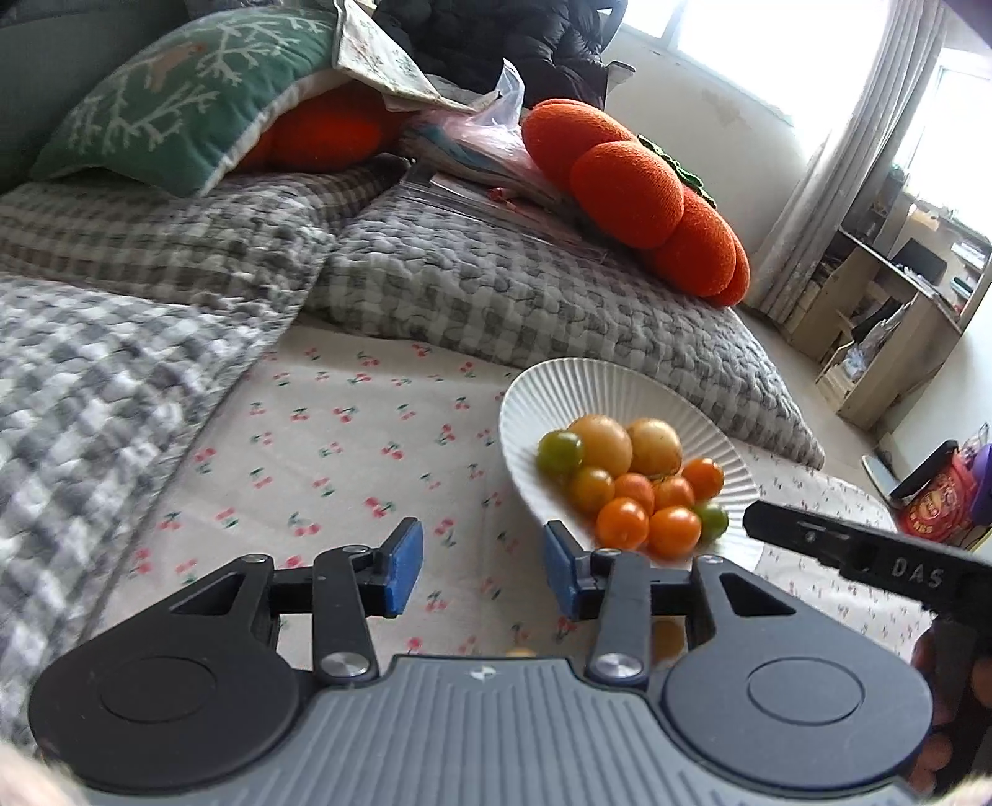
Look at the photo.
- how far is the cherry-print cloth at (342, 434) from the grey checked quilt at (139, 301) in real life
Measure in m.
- 0.184 m
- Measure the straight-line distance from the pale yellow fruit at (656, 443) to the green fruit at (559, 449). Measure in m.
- 0.086 m
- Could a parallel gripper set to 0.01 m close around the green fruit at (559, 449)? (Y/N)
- N
